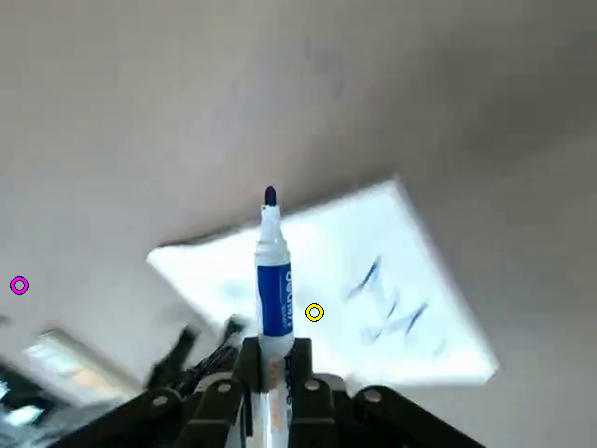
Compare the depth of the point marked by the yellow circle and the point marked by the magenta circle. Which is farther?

The point marked by the magenta circle.

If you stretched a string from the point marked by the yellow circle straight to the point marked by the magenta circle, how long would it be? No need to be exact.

About 0.60 m.

